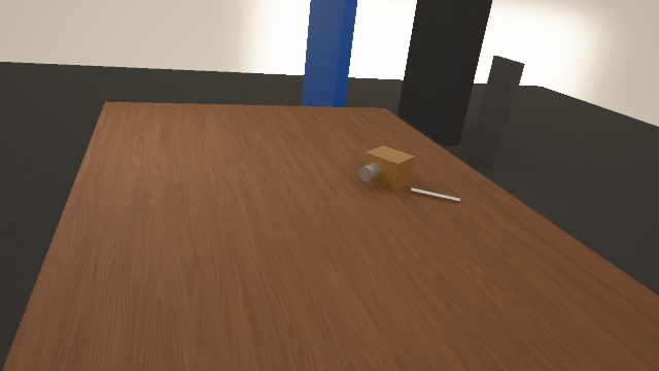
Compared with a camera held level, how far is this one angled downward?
24°.

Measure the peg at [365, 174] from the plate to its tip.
1.1 inches.

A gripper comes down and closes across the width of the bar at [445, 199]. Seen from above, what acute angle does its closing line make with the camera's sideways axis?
76°.

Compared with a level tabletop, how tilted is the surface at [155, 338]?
0°.

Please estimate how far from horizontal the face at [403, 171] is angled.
90°.

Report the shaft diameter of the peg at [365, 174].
1.0 inches.

